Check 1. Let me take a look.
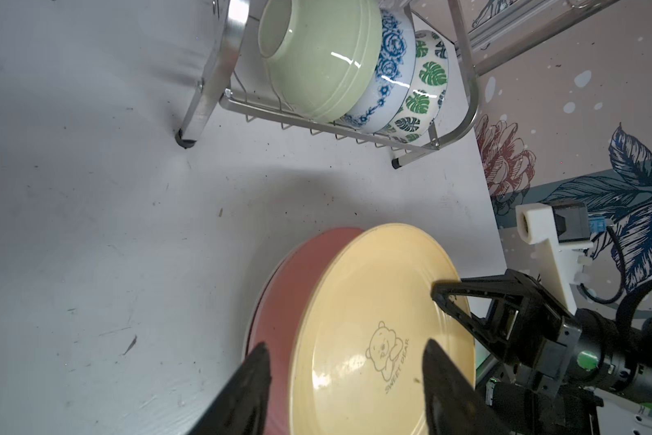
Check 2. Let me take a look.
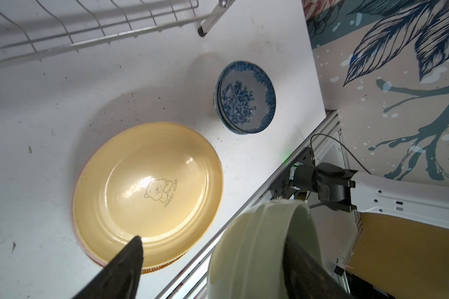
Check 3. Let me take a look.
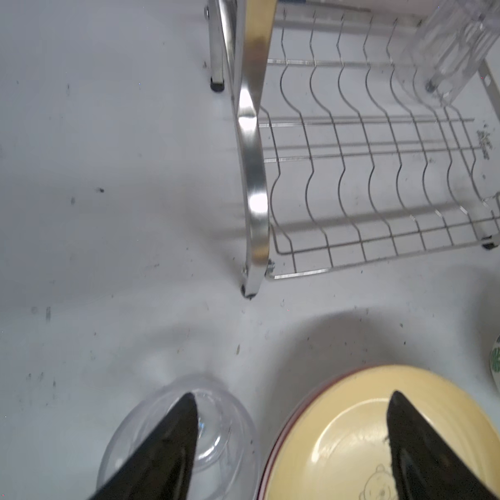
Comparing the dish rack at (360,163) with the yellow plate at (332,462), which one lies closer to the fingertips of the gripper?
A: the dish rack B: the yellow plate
B: the yellow plate

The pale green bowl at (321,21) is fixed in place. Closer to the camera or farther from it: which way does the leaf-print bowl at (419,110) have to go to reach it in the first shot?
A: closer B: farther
A: closer

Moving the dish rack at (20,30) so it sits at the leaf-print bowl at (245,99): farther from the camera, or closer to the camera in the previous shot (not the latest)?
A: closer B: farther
B: farther

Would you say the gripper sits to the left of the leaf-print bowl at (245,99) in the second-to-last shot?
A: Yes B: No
A: Yes

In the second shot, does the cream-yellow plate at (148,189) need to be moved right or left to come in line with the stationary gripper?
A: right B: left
A: right

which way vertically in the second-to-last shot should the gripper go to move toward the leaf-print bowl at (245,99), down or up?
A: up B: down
A: up

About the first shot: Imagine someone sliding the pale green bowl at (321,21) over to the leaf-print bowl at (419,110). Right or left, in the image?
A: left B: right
B: right

